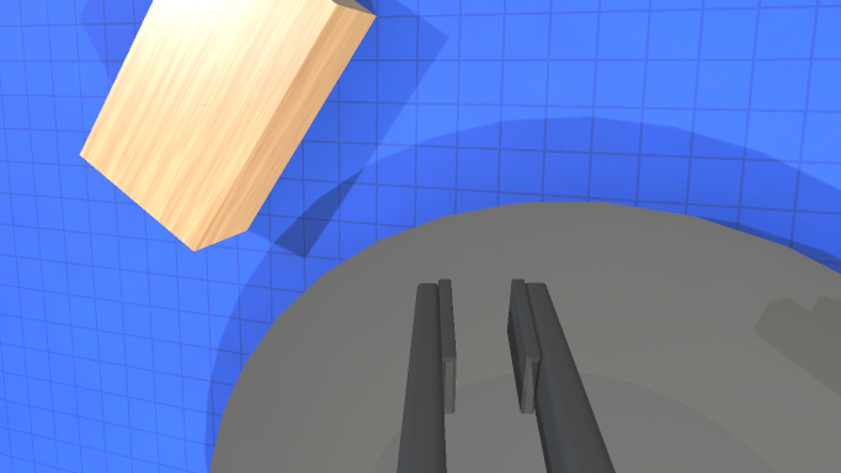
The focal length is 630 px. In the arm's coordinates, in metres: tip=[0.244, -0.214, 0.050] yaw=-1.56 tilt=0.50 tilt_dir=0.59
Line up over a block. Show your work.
Block: at (222, 80)
Where the gripper would land: (532, 215)
Offset right in the image: about -0.092 m
Offset up in the image: about 0.039 m
Image right, in the arm's axes = (cos(yaw), sin(yaw)) = (cos(-1.56), sin(-1.56)) = (0.011, -1.000)
Image up, in the arm's axes = (-sin(yaw), cos(yaw)) = (1.000, 0.011)
Move = offset right * image right + offset up * image up = -0.092 * (0.011, -1.000) + 0.039 * (1.000, 0.011) = (0.038, 0.092) m
Target = tip + move = (0.244, -0.214) + (0.038, 0.092) = (0.282, -0.122) m
Distance to move = sqrt(0.038^2 + 0.092^2) = 0.100 m
Already lined up (within 0.02 m)? 0.100 >= 0.02, so no
